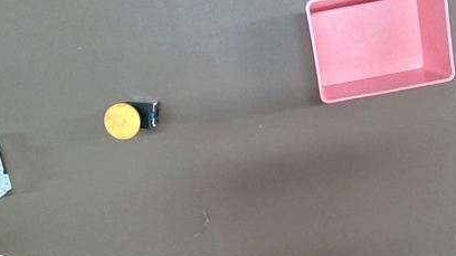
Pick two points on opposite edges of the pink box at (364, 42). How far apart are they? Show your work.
Physical size ≈ 15.0 cm
Opposite edges: (314, 52), (449, 27)
Apparent size = √((449 - 314)² + (52 - 27)²) = 137 px
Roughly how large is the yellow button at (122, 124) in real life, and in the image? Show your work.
Physical size ≈ 3.8 cm
Opposite edges: (122, 103), (122, 139)
Apparent size = 139 - 103 = 36 px
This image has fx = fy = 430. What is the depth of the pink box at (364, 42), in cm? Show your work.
Distance from the camera = focal length · physical size / apparent size = 430 · 15.0 / 137 = 47.1 cm
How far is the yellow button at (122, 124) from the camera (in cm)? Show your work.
Distance from the camera = focal length · physical size / apparent size = 430 · 3.8 / 36 = 45.4 cm
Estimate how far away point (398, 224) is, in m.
0.57
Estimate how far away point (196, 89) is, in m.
0.53
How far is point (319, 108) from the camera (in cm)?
53.4
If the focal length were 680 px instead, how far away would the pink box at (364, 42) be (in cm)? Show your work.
Distance from the camera = focal length · physical size / apparent size = 680 · 15.0 / 137 = 74.5 cm
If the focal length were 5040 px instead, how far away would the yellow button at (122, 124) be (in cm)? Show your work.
Distance from the camera = focal length · physical size / apparent size = 5040 · 3.8 / 36 = 532.0 cm
